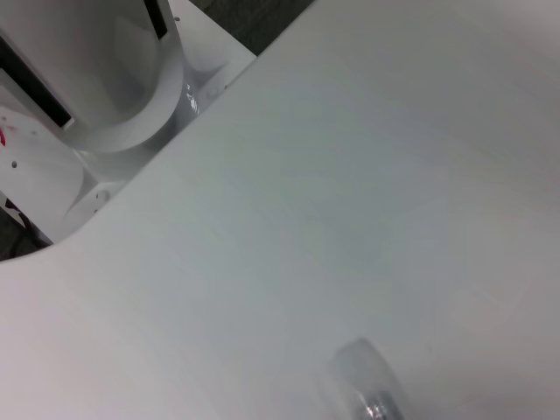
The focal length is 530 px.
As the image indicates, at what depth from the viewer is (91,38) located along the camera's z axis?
0.52 metres

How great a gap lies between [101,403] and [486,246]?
15.9 cm

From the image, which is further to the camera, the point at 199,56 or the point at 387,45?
the point at 199,56

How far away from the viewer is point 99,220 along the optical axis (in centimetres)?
21.4

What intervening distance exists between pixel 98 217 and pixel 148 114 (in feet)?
1.59

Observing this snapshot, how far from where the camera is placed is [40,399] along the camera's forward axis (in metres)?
0.20

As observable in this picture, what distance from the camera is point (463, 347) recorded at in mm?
202

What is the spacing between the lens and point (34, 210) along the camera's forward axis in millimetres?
734

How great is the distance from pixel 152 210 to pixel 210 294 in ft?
0.14

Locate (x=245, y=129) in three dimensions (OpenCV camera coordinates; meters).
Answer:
(-0.017, -0.035, 0.225)

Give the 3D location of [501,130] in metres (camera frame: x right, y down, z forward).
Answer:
(0.091, -0.034, 0.225)

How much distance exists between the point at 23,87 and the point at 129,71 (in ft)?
0.40

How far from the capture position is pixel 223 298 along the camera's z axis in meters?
0.21

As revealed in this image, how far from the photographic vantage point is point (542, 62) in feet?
0.77

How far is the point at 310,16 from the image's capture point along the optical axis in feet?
0.78

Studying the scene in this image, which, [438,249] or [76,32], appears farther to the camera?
[76,32]

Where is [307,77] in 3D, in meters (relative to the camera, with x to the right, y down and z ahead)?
(0.009, -0.058, 0.231)

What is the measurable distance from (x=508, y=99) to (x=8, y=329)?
0.22 metres

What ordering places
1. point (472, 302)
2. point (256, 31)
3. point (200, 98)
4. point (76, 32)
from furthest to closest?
point (256, 31) → point (200, 98) → point (76, 32) → point (472, 302)

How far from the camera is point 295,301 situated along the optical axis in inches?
8.12

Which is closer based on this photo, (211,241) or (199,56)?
(211,241)

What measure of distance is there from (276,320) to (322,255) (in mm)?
31

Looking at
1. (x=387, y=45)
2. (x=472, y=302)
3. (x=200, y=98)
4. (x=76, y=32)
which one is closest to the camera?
(x=472, y=302)
